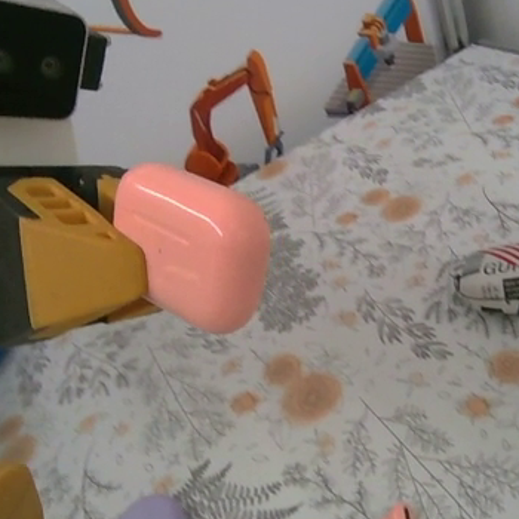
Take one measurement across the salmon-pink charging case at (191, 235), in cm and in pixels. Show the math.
Actual size ≈ 4.2 cm
Opposite edges: (164, 309), (212, 183)
Apparent size = √((212 - 164)² + (309 - 183)²) = 135 px
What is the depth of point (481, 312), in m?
0.434
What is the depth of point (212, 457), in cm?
41.9
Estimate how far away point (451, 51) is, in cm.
85.1
